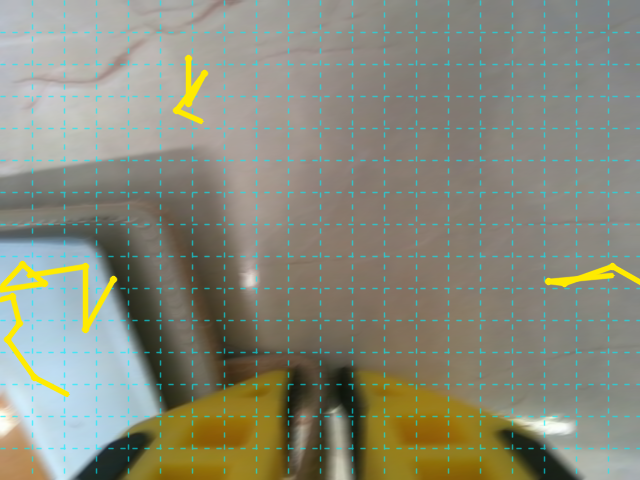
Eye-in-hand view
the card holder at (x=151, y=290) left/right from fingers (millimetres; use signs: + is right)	-35
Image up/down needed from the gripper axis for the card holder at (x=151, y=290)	up
